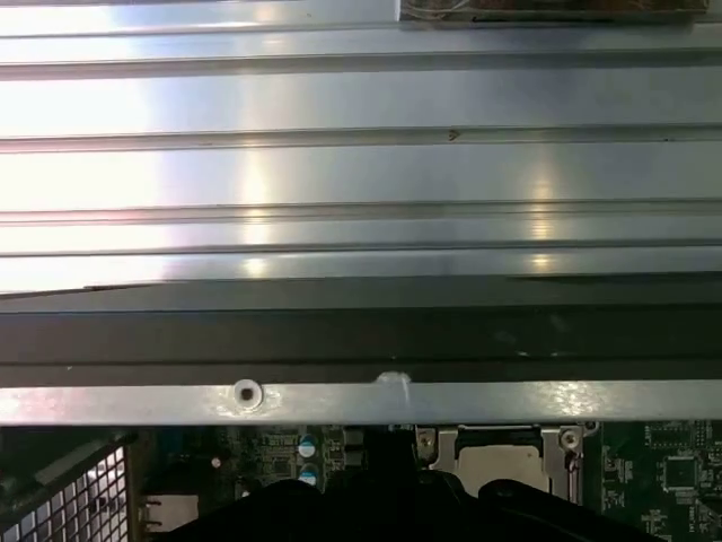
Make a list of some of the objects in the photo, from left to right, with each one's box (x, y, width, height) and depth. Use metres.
1. green circuit board: [219, 426, 126, 73]; 0.221 m
2. green circuit board: [583, 421, 139, 121]; 0.219 m

